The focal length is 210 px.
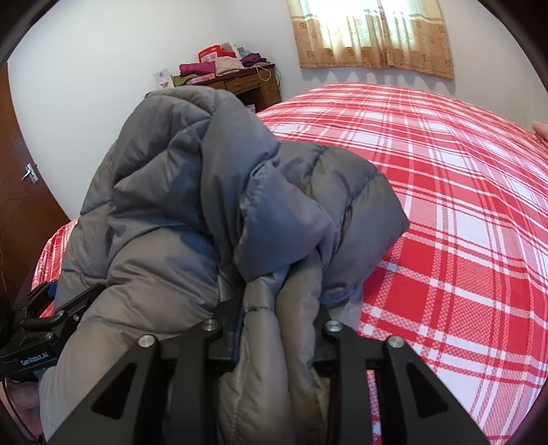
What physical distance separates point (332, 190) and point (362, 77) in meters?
2.127

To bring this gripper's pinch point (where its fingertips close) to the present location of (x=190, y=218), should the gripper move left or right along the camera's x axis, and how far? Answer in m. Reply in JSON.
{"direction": "left", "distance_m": 0.042}

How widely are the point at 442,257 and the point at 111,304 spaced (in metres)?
0.236

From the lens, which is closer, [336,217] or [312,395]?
[312,395]

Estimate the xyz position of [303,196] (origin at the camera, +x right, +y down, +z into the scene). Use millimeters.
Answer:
(18, -18, 98)

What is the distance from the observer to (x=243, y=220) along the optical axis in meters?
0.090

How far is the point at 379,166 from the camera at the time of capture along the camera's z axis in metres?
0.241

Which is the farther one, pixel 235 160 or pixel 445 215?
pixel 445 215

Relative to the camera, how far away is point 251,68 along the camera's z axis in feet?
4.980

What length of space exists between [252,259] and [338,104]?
0.611m

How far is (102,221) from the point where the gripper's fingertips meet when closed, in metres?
0.145

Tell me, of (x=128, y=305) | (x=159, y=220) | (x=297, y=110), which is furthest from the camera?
(x=297, y=110)

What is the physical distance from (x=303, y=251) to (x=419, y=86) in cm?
215.5

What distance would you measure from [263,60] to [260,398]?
7.958 ft

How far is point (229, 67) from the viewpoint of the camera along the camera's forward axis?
1407 mm

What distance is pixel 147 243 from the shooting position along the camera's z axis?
10.4 centimetres

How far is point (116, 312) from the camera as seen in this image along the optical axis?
0.269 ft

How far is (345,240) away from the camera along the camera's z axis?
0.107 metres

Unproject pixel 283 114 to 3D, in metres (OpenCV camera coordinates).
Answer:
(0.043, -0.316, 0.494)

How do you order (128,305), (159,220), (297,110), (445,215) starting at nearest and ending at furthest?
1. (128,305)
2. (159,220)
3. (445,215)
4. (297,110)

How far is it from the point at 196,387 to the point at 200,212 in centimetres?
8.5

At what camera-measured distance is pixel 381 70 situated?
1246 mm

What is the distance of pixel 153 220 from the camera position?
11.1 cm

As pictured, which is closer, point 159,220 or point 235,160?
point 235,160

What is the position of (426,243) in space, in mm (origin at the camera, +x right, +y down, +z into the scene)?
(139, 8, 145)

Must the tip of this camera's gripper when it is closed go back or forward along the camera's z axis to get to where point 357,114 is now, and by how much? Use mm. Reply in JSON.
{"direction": "forward", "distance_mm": 284}

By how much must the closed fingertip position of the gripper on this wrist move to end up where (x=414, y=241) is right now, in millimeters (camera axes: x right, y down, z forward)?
(128, -30, 21)
